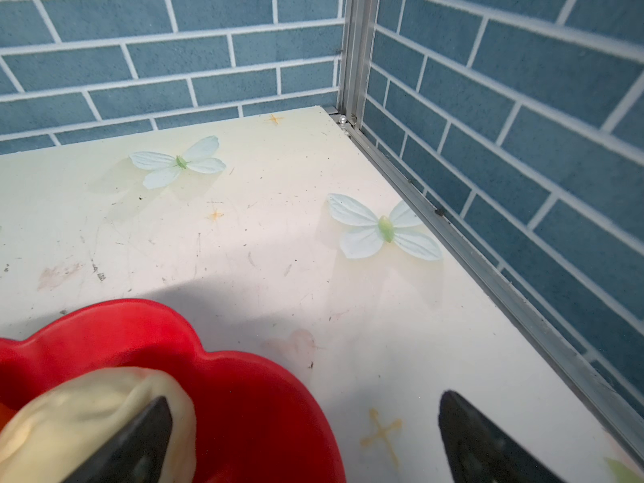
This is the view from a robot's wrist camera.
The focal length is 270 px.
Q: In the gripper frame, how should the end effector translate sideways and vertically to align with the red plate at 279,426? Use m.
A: left by 0.008 m / down by 0.026 m
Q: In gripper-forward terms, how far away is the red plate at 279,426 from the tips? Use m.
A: 0.010 m
